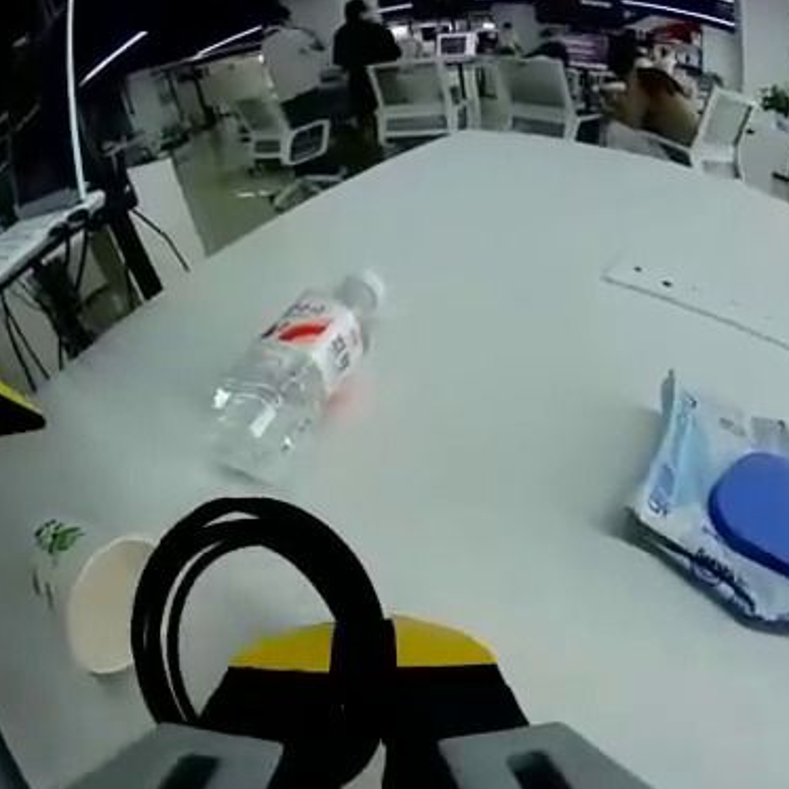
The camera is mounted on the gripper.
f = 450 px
Question: Turning the picture a quarter turn counterclockwise, is the bottle @ <279, 387> then below or above the cup?
Answer: Above.

Question: Was the camera aimed too far right to have the cup centred?
Answer: Yes.

Question: Suppose a depth sensor read the bottle @ <279, 387> as exactly as far away as the cup, and the reading for the cup was accurate. Was the reading for the bottle @ <279, 387> too high or too low?
Answer: Too low.

Question: A rangefinder aimed at the bottle @ <279, 387> accidentally measured the cup instead. Is the resulting reading for the bottle @ <279, 387> too low or too high?
Answer: Too low.

